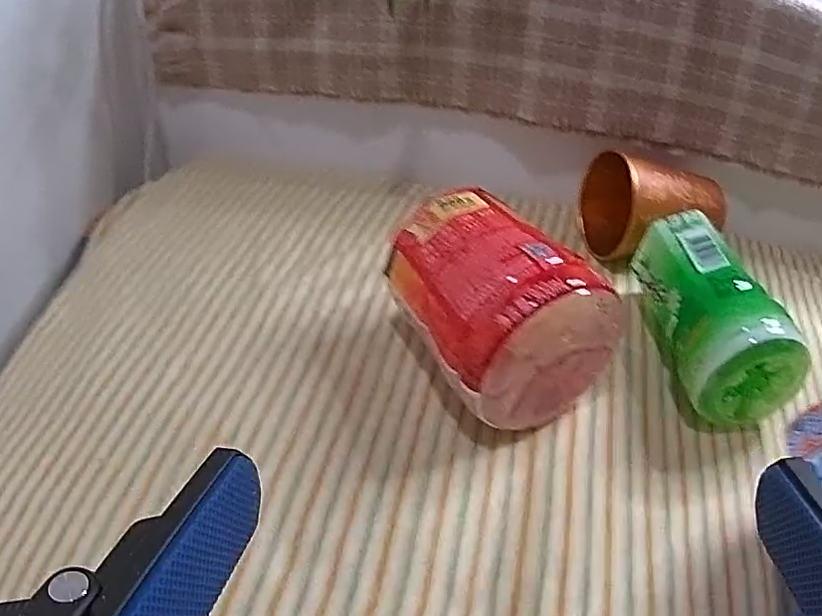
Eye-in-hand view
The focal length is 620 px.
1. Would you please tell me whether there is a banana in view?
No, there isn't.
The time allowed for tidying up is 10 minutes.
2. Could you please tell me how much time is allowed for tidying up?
10 minutes
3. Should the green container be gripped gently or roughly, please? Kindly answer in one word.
Gently
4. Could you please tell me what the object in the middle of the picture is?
A red jar-like container
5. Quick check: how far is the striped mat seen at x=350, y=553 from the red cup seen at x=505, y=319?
116 mm
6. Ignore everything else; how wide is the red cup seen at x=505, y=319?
75 mm
